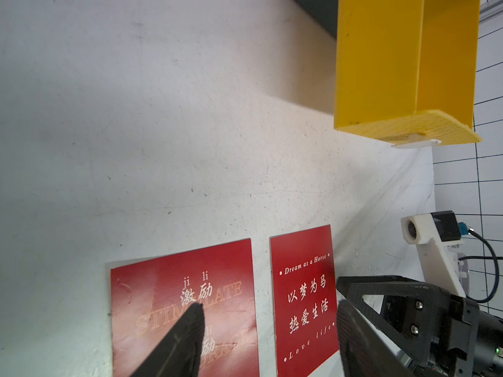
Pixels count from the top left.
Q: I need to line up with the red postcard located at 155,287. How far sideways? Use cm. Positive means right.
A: -6.7
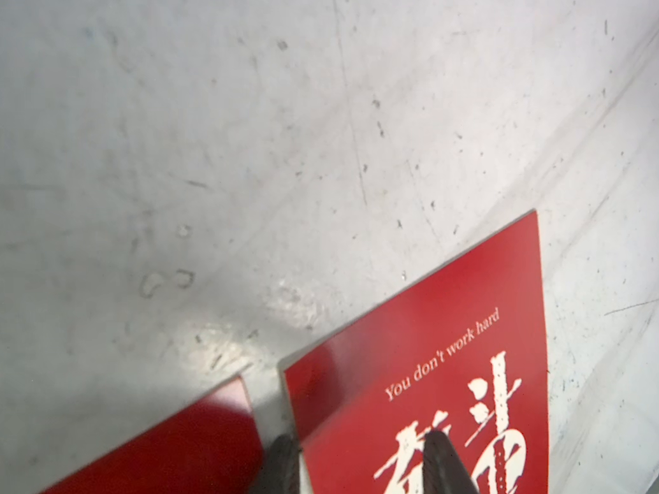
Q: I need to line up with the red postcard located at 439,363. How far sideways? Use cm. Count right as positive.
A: 2.7
